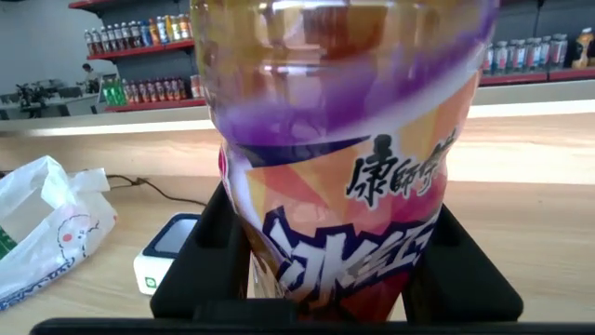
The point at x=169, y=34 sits 2142 mm from the camera.
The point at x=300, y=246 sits 73 mm from the camera.
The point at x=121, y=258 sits 499 mm from the camera.
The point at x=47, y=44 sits 3516 mm from the camera.
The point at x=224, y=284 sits 71 mm from the camera.
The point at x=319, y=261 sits 74 mm from the camera.
